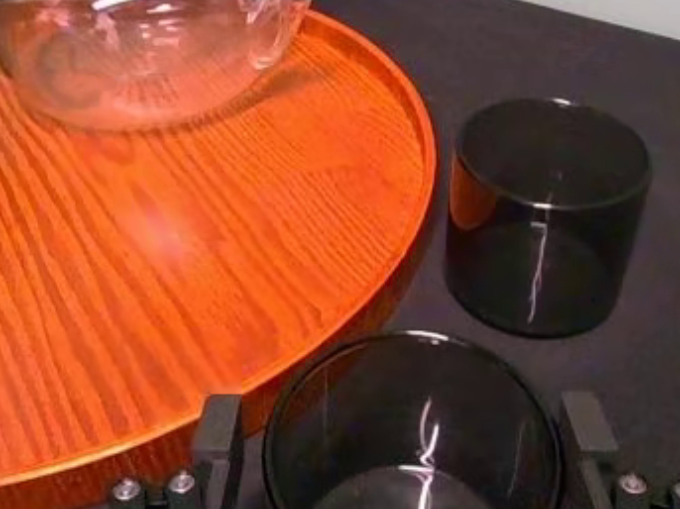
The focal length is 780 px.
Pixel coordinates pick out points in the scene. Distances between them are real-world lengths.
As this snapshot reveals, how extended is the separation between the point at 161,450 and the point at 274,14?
7.92 inches

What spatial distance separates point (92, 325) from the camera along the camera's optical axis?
0.901 feet

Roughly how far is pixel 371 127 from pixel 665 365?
169 mm

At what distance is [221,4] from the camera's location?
33.7 centimetres

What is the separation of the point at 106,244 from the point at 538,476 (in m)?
0.192

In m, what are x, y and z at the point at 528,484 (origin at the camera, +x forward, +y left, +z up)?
(0.184, -0.044, -0.053)

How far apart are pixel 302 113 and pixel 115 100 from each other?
0.086 m

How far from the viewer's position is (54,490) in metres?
0.218

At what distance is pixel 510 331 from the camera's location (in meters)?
0.269

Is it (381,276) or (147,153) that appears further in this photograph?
(147,153)

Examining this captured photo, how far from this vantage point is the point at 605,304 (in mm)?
265

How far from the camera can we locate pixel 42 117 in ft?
1.235

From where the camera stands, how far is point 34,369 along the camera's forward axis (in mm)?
261

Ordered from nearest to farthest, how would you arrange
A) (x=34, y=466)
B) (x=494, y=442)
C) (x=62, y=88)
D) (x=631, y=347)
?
(x=494, y=442) → (x=34, y=466) → (x=631, y=347) → (x=62, y=88)

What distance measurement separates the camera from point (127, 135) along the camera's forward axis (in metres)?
0.364

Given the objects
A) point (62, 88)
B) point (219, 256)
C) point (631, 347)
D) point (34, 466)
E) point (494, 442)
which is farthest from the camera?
point (62, 88)

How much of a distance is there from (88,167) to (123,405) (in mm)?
136

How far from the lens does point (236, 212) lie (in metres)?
0.318

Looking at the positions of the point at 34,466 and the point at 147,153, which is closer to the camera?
the point at 34,466

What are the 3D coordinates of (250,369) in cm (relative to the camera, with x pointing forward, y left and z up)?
(25.7, 2.8, -3.7)

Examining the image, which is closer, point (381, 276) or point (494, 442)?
point (494, 442)

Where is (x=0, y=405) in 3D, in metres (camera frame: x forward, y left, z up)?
(0.250, 0.105, -0.046)

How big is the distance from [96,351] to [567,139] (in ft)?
0.594
